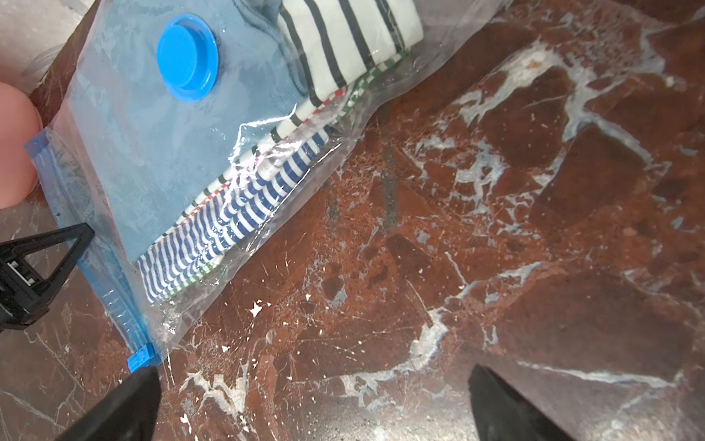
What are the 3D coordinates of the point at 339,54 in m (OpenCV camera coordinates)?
(-0.008, -0.091, 0.180)

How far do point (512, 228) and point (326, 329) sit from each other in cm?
13.7

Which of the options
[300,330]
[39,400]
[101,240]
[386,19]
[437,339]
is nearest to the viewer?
[386,19]

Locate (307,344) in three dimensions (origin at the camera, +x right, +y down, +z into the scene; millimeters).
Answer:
(-35, 88, 241)

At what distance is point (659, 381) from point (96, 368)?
0.502 m

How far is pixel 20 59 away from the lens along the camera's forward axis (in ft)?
1.245

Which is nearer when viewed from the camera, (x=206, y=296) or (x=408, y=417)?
(x=408, y=417)

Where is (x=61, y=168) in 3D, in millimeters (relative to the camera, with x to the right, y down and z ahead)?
(-350, -57, 330)

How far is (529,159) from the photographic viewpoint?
0.605 feet

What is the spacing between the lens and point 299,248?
24.0 cm

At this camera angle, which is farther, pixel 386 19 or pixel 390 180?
pixel 390 180

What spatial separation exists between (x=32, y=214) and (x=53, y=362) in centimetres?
20.9

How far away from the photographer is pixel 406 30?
169 mm

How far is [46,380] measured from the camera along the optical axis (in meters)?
0.408

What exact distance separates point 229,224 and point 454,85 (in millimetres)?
182

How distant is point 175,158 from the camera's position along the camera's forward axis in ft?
0.756

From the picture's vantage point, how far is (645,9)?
165 millimetres

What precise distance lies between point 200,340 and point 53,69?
437 mm

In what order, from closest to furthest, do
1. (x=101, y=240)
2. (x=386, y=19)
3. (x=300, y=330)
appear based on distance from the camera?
1. (x=386, y=19)
2. (x=300, y=330)
3. (x=101, y=240)

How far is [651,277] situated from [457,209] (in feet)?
0.289

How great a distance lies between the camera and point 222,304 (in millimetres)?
272

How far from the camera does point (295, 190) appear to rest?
230 mm

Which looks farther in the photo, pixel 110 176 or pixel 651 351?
pixel 110 176
